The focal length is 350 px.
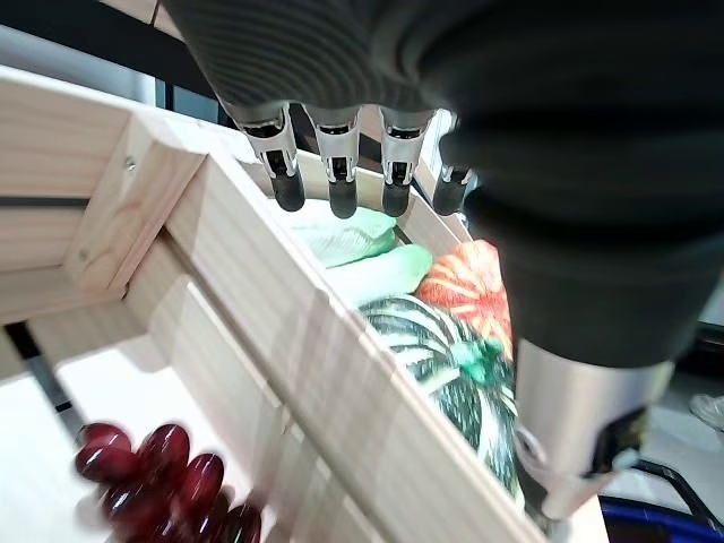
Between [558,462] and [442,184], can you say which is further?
[442,184]

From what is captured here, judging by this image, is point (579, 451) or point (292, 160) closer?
point (579, 451)

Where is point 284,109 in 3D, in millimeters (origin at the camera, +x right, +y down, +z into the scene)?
(-25, -54, 106)

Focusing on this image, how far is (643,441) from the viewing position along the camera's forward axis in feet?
0.212

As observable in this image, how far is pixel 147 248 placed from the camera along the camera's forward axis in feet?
0.705

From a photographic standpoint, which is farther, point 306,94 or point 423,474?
point 423,474

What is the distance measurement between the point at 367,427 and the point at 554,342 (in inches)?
5.51

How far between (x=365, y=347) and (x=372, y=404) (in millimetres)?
29

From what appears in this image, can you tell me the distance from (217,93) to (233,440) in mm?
194

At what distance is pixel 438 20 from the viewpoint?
0.044 m

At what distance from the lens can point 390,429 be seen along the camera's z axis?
6.93 inches

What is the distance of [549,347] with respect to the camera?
0.202 feet

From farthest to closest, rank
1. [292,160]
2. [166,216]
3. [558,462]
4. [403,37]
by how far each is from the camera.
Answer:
1. [166,216]
2. [292,160]
3. [558,462]
4. [403,37]

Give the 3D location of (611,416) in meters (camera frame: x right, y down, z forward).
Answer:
(0.042, 0.022, 0.062)

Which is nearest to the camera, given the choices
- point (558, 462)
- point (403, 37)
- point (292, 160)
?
point (403, 37)

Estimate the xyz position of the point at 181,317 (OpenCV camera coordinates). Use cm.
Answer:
(-11.5, 1.6, 21.8)

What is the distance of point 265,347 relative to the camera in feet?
0.658

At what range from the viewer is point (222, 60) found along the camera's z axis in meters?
0.069

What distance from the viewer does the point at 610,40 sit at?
3.4 cm

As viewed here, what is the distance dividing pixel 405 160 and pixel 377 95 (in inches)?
3.38

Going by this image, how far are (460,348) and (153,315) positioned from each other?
0.208 m

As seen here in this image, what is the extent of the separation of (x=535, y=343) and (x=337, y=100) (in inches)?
2.51

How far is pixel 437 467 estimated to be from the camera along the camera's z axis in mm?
170
